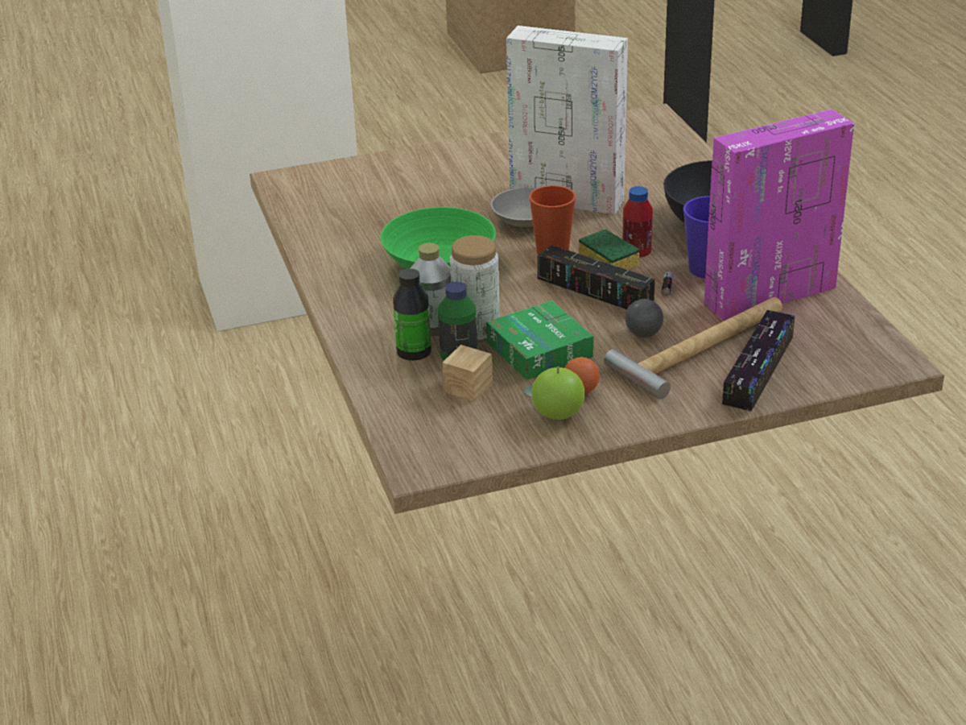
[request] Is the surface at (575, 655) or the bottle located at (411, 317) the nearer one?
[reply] The bottle located at (411, 317), it seems.
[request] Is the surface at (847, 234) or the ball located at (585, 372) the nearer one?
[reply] The ball located at (585, 372), it seems.
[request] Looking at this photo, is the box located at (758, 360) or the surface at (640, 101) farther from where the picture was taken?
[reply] The surface at (640, 101), it's more distant.
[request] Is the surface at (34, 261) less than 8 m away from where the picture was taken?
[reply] yep
